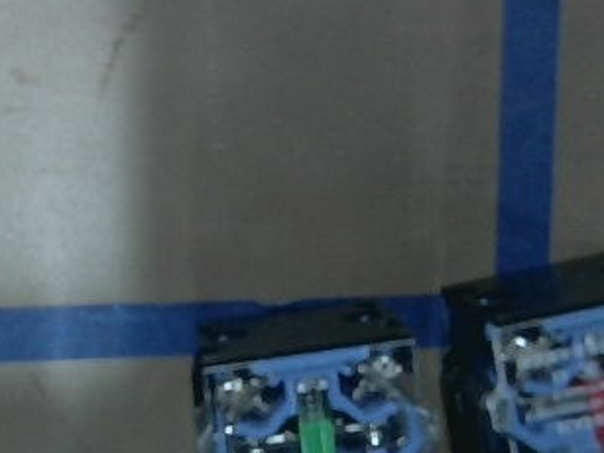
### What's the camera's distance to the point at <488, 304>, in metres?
0.151 metres, roughly.

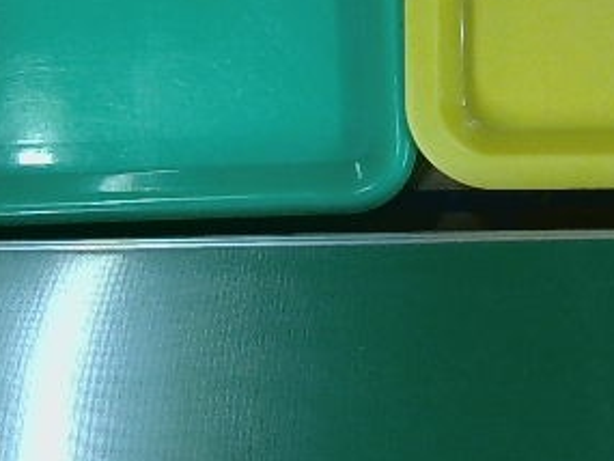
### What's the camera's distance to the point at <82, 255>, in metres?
0.402 metres, roughly.

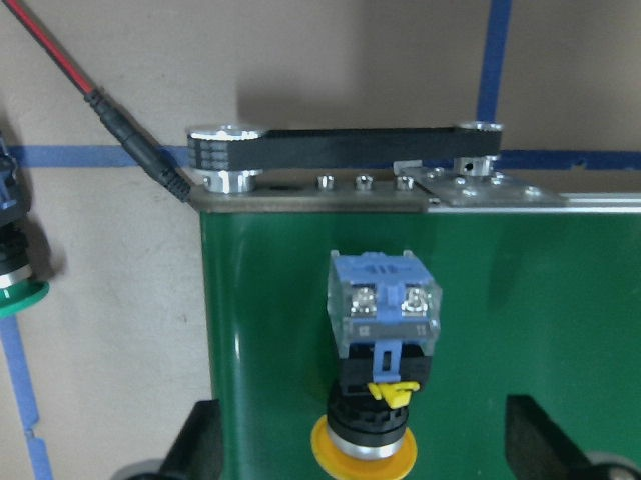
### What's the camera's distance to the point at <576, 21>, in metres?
0.216 metres, roughly.

